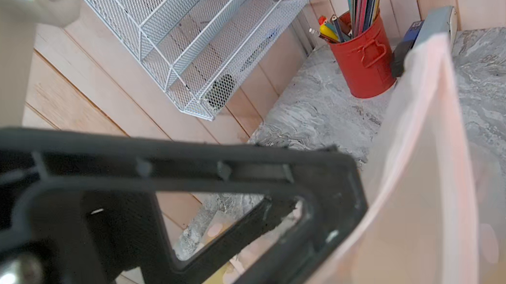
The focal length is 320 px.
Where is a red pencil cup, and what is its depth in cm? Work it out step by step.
Pixel: (362, 55)
Edges: (357, 37), (382, 92)
Size in pixels = √((382 - 357)² + (92 - 37)²) = 60 px
Actual size ≈ 10.7 cm
Distance = focal length × actual size / size in pixels = 320 × 10.7 / 60 = 57.1 cm
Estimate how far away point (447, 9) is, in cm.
55.2
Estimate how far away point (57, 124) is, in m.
0.541
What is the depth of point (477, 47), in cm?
53.0
